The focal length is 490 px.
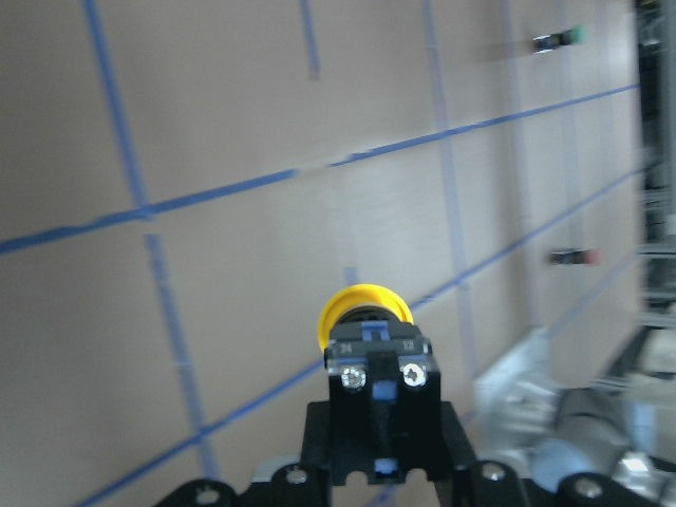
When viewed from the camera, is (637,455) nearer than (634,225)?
Yes

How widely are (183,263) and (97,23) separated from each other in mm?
225

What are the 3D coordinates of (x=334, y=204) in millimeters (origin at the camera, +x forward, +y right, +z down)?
(622, -9, -65)

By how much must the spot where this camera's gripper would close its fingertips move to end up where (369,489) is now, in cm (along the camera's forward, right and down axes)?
(52.2, 2.7, 26.9)

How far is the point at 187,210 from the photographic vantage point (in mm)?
487

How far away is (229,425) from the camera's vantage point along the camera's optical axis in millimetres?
526

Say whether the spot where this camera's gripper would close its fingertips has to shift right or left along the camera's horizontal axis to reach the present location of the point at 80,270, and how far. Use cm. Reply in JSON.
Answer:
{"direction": "left", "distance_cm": 23.6}

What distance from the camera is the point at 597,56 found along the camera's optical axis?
3.912 feet

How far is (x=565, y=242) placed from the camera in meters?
1.111

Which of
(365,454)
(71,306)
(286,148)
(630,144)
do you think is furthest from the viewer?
(630,144)

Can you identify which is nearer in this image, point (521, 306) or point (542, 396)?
point (542, 396)

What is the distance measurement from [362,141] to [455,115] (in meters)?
0.229

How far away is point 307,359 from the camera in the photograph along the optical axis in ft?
1.967

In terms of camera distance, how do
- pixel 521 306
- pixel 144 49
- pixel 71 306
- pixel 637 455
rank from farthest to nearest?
pixel 521 306 > pixel 637 455 > pixel 144 49 > pixel 71 306

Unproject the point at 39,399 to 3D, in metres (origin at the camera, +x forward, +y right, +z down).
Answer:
(0.402, -0.248, 0.119)

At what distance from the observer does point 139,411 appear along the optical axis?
18.11 inches

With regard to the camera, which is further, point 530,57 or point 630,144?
point 630,144

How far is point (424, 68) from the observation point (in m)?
0.740

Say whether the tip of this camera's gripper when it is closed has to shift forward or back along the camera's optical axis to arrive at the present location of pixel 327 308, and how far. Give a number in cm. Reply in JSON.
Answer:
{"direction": "forward", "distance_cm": 4.0}

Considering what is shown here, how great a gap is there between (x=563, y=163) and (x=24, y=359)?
1058 mm

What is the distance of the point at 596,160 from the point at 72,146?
3.883 feet

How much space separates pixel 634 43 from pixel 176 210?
1.442m

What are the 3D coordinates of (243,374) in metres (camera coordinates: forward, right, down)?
(0.537, -0.107, 0.131)

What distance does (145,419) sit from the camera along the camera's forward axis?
464 mm

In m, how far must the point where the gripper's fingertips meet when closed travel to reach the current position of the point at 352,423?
0.031

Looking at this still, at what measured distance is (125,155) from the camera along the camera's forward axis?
445 millimetres

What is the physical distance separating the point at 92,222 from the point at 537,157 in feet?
2.807
